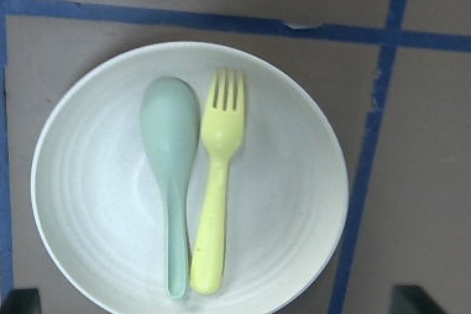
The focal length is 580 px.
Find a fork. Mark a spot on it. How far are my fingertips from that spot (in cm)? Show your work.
Where the fingertips would meet: at (213, 297), depth ≈ 15.9 cm
Fork: at (220, 125), depth ≈ 35.0 cm
Ahead = object depth - fingertip depth = 35.0 - 15.9 = 19.1 cm
Right of the fingertips ≈ 1.8 cm
Down from the fingertips ≈ -5.8 cm
Distance = √(ahead² + right² + down²) = √(19.1² + 1.8² + (-5.8)²) = 20.0 cm
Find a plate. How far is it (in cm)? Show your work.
Location: (94, 195)
Opposite edges: (31, 187), (346, 187)
Span in pixels = 346 - 31 = 315 px
Actual span ≈ 19.5 cm
Distance from the camera = focal length · actual span / span in pixels = 580 · 19.5 / 315 = 35.9 cm
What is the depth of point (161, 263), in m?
0.400
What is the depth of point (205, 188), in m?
0.376
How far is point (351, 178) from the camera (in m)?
0.379
